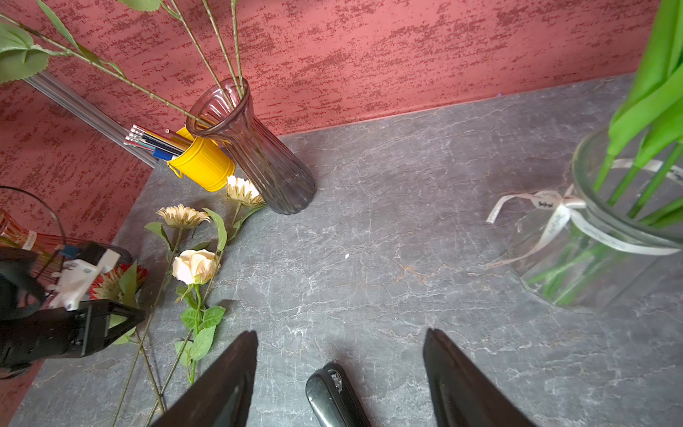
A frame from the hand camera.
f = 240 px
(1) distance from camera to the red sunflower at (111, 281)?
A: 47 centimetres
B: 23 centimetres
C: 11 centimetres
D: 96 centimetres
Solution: A
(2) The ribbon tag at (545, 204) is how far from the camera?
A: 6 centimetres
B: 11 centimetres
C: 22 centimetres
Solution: C
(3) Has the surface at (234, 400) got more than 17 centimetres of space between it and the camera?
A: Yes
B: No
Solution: B
